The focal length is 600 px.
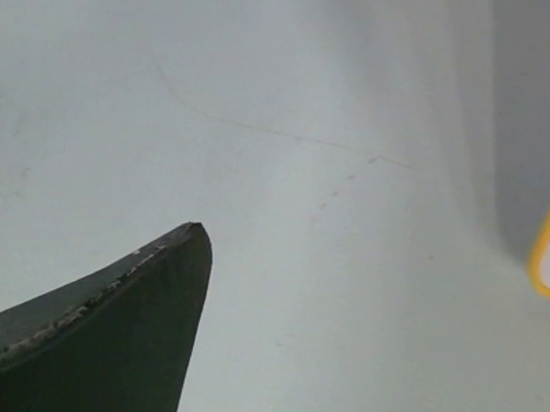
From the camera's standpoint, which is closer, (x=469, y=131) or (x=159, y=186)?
(x=159, y=186)

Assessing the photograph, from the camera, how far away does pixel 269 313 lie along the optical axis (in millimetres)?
311

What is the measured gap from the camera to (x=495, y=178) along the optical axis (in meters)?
0.37

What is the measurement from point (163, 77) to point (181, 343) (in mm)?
229

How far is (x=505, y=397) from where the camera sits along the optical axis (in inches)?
12.84

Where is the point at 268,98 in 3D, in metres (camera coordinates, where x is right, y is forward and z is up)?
(-0.003, 0.352, 0.063)

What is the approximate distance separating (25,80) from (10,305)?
0.11m

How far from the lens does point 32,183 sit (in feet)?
1.00

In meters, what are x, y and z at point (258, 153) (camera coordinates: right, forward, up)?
(-0.008, 0.339, 0.030)

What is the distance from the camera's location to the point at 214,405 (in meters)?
0.29

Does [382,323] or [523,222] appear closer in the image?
[382,323]

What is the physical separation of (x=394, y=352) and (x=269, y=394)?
71mm

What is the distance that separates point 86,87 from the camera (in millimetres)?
327

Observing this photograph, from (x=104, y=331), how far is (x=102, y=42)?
0.875 ft

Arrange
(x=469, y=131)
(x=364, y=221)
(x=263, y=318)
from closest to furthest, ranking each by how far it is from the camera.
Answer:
(x=263, y=318)
(x=364, y=221)
(x=469, y=131)

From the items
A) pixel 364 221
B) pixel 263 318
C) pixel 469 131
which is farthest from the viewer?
pixel 469 131

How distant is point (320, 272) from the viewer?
0.33 metres

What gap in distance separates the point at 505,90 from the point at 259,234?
0.700 ft

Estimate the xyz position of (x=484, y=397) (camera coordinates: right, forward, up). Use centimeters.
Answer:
(11.7, 32.3, -10.8)

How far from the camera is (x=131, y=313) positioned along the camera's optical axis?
0.11m

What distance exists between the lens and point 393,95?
1.231 ft

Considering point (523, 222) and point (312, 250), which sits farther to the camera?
point (523, 222)

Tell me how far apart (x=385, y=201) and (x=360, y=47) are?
10.8 cm
